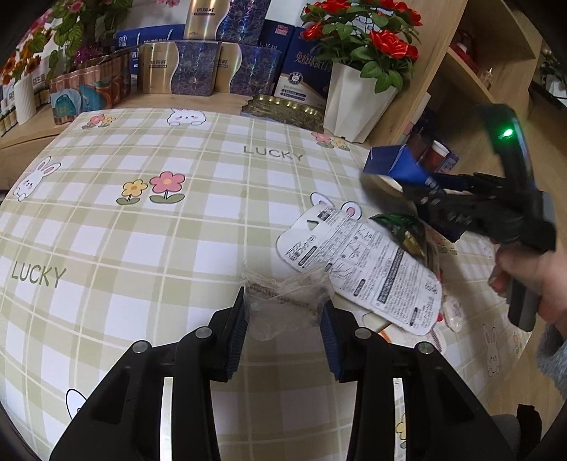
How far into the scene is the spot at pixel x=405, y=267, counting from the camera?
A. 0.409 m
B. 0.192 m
B. 0.192 m
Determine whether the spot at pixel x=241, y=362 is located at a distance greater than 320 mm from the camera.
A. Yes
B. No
B. No
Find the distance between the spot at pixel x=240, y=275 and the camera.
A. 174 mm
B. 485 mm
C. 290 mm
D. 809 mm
A. 174 mm
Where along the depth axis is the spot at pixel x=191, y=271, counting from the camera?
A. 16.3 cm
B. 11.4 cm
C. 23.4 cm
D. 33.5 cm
A. 16.3 cm
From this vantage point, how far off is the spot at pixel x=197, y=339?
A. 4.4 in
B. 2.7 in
B. 2.7 in
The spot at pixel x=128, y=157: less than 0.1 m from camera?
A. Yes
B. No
B. No
